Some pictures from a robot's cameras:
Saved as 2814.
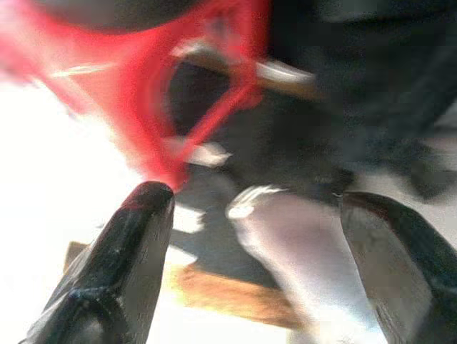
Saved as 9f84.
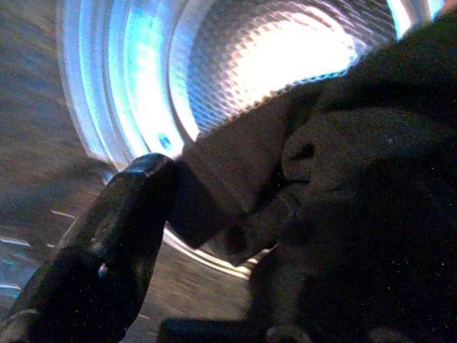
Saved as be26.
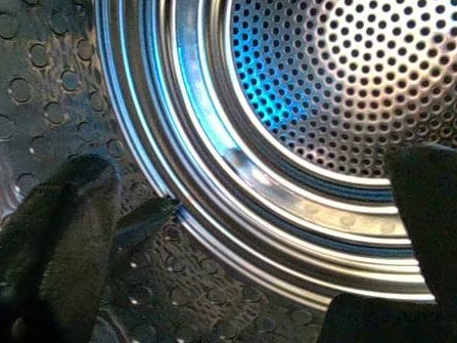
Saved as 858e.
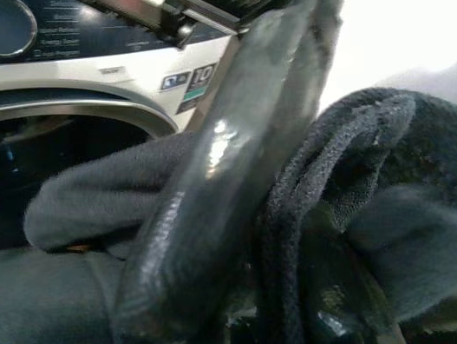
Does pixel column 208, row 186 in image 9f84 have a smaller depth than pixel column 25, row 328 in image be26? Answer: No
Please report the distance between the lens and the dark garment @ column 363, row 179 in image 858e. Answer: 8.3 centimeters
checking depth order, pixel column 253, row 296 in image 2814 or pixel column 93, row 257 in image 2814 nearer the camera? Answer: Pixel column 93, row 257 in image 2814
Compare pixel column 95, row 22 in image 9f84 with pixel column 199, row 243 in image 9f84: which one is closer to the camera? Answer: Pixel column 199, row 243 in image 9f84
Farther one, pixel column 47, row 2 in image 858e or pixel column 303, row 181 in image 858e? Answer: Pixel column 47, row 2 in image 858e
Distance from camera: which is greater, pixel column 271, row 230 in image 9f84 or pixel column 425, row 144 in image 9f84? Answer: Pixel column 271, row 230 in image 9f84
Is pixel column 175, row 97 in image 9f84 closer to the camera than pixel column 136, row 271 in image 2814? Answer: No
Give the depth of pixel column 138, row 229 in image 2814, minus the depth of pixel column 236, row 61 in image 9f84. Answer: -37.0 centimeters
